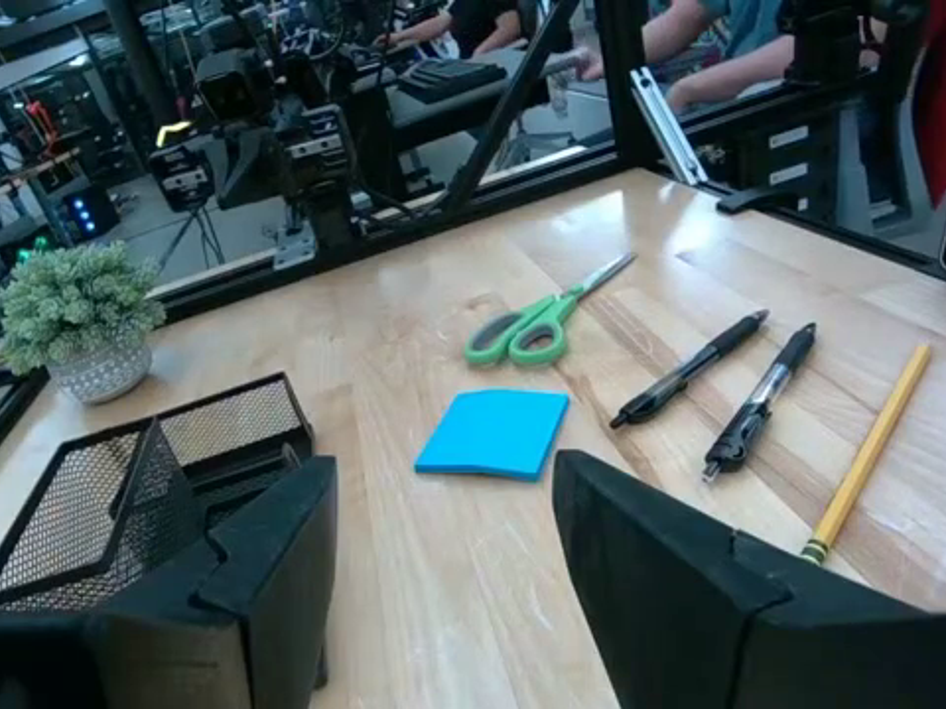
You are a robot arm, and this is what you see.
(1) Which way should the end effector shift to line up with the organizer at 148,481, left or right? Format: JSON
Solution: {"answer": "left"}
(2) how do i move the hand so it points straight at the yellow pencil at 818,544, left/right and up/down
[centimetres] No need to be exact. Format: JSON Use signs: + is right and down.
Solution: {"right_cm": 16, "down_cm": 10}
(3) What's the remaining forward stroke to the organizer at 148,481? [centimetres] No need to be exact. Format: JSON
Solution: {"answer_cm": 15}
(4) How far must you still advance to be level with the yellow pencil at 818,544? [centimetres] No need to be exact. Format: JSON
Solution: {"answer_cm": 12}
